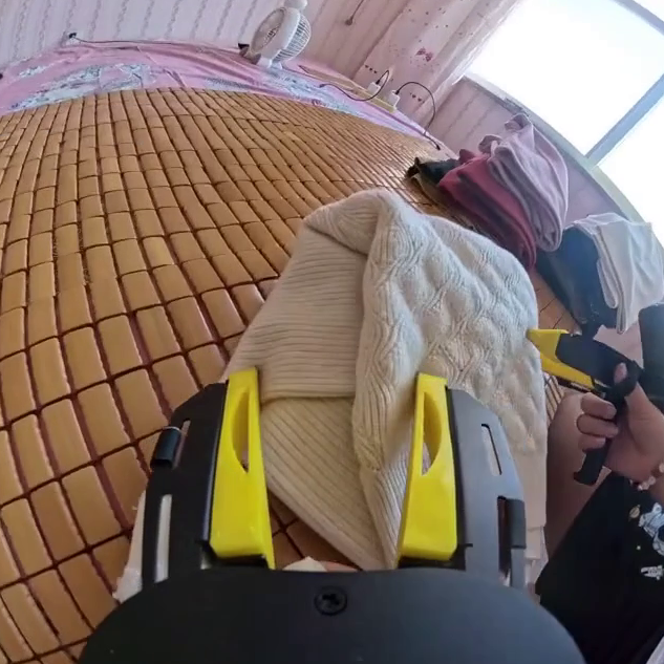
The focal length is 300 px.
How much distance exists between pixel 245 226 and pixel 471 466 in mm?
234

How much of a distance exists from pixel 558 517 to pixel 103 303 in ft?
1.56

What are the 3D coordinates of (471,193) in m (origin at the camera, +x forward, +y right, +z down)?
(0.441, 0.230, -0.238)

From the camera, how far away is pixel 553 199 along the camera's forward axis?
1.453 ft

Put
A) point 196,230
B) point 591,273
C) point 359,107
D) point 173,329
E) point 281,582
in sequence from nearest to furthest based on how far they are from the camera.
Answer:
point 281,582, point 173,329, point 196,230, point 591,273, point 359,107

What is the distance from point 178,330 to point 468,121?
1.75 metres

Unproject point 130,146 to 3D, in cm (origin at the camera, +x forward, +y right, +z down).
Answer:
(24.6, -21.7, -20.8)

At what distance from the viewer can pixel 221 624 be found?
3.4cm

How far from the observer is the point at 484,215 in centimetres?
44.5

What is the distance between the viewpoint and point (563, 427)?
303 mm

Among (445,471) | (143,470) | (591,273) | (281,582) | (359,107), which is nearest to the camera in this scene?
(281,582)

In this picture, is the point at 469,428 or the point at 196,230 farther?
the point at 196,230

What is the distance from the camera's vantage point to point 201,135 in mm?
306

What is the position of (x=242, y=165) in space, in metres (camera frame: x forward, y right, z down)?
(0.297, -0.099, -0.187)

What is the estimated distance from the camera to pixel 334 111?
61.6cm

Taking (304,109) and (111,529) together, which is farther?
(304,109)

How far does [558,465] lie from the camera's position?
277 mm

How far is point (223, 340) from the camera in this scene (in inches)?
6.58

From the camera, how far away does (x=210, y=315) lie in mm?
172

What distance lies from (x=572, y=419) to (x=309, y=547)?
0.38 metres

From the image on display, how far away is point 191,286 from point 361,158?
1.356 feet

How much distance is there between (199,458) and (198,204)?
0.741 feet

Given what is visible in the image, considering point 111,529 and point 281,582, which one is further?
point 111,529
